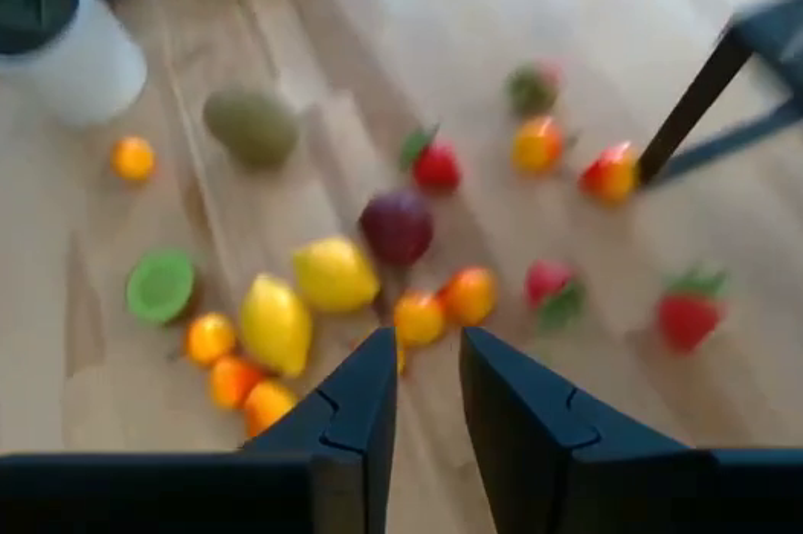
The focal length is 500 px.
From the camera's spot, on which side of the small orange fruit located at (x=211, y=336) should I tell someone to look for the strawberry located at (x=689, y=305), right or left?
Right
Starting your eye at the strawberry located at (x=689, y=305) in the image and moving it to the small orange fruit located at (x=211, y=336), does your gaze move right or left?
Left
